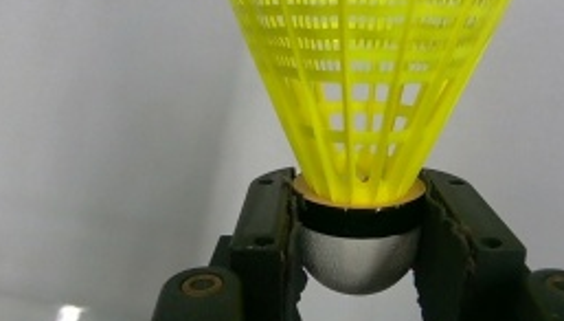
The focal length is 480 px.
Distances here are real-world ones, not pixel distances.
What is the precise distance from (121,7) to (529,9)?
229 millimetres

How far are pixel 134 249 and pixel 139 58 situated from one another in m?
0.10

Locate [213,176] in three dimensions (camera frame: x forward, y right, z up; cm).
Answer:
(26.3, -3.7, -0.9)

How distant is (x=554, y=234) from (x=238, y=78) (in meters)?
0.20

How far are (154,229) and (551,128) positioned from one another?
232mm

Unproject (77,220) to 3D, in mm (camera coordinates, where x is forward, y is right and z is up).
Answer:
(261, -109, -33)

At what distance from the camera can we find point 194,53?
10.51 inches

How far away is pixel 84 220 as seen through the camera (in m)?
0.26

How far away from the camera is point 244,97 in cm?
26.6

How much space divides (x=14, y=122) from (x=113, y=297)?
0.352 ft

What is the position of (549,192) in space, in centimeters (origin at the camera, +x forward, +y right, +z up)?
(26.5, 15.5, -1.8)

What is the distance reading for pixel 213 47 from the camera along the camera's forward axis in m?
0.27

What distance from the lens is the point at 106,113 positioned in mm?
265

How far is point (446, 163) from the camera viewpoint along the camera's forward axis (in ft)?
0.87

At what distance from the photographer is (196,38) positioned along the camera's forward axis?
10.53 inches

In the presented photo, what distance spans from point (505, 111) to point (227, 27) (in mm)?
164

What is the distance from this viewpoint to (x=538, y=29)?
0.27 meters

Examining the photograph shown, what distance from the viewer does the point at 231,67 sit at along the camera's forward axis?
267 mm
